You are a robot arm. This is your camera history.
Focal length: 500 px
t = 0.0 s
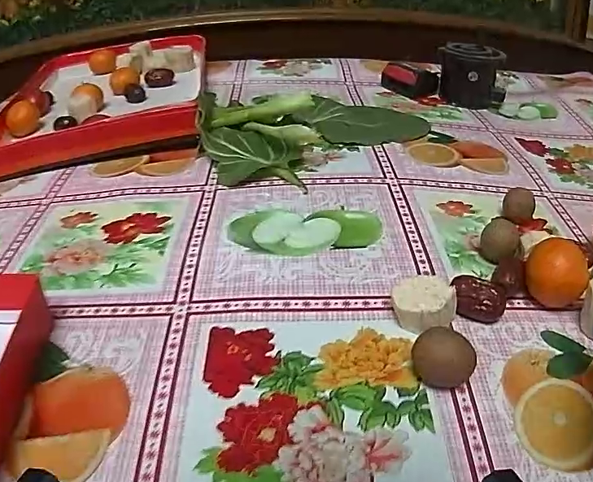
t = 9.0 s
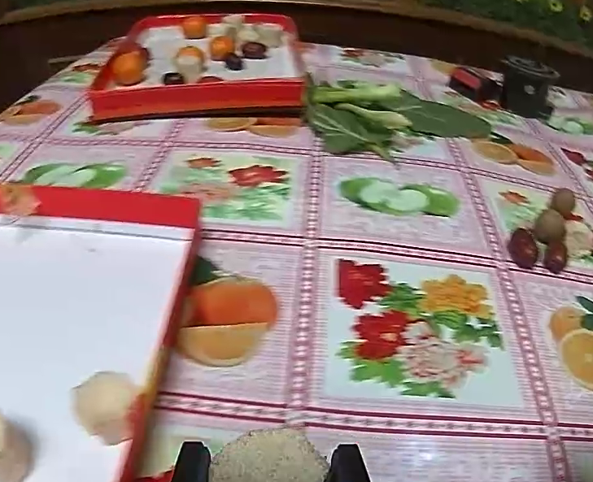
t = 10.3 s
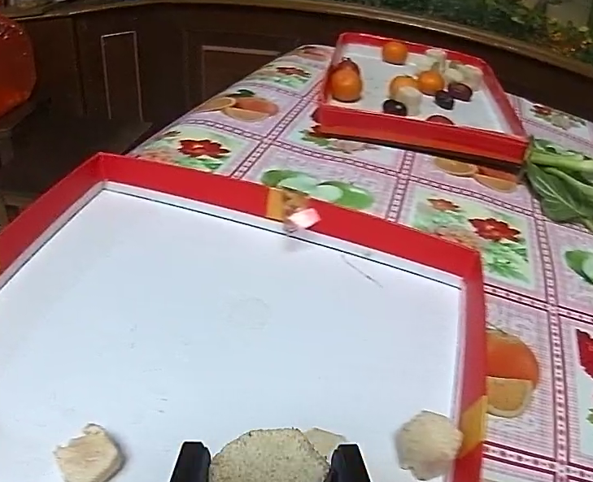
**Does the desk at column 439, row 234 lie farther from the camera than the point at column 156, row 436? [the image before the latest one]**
Yes

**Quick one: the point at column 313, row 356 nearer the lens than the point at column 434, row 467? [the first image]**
No

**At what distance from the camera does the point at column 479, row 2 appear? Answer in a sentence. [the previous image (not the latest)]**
From where the picture was taken, the point at column 479, row 2 is about 1.233 meters away.

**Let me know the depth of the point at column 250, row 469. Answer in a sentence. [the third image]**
The image puts the point at column 250, row 469 at a depth of 0.107 meters.

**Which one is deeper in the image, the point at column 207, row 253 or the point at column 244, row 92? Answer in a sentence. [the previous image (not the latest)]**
Comparing the point at column 244, row 92 with the point at column 207, row 253, the object at greater depth is the point at column 244, row 92.

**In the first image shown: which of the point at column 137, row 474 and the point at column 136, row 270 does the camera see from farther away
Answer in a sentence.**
Of the point at column 137, row 474 and the point at column 136, row 270, the one sitting further away is the point at column 136, row 270.

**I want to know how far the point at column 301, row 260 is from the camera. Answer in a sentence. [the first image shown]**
The point at column 301, row 260 is at a depth of 0.260 meters.

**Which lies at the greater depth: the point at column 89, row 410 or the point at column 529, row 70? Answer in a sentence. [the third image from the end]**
Between the point at column 89, row 410 and the point at column 529, row 70, the greater distance from the camera belongs to the point at column 529, row 70.

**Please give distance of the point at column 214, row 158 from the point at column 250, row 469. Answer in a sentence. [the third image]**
The vector from the point at column 214, row 158 to the point at column 250, row 469 has a length of 0.324 meters.

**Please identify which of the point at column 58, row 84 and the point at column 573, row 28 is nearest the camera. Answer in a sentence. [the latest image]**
Of the point at column 58, row 84 and the point at column 573, row 28, the lower depth value goes to the point at column 573, row 28.

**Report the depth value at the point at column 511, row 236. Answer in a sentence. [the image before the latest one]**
As far as I can tell, the point at column 511, row 236 is 0.307 meters from the camera.

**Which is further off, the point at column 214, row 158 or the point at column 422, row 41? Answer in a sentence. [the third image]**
Between the point at column 214, row 158 and the point at column 422, row 41, the more distant from the lens is the point at column 422, row 41.

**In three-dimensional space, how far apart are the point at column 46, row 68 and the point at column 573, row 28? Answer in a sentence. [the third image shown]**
The Euclidean distance from the point at column 46, row 68 to the point at column 573, row 28 measures 1.483 meters.

